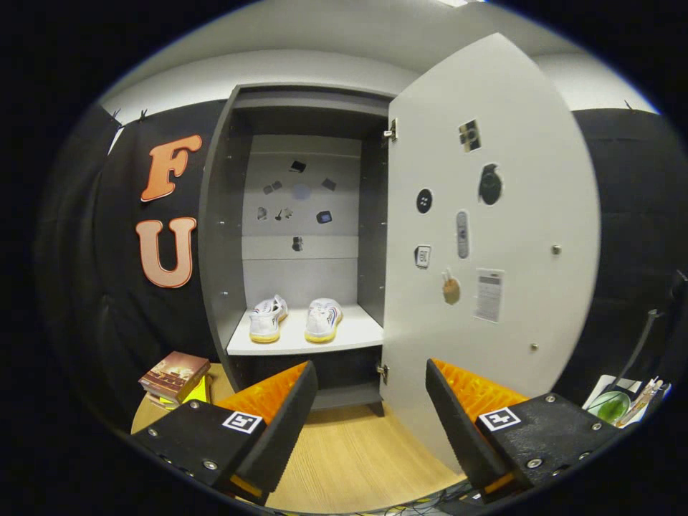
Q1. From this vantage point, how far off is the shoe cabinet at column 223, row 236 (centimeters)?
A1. Maybe 44.4 centimeters.

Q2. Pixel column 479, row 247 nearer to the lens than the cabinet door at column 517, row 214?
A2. No

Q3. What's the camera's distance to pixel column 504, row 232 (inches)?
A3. Maybe 7.0 inches.

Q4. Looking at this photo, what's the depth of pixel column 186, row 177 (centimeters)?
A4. It's roughly 64.1 centimeters from the lens.

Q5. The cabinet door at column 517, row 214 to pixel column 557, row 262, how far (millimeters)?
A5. approx 62 millimeters

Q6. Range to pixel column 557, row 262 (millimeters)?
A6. Roughly 125 millimeters.

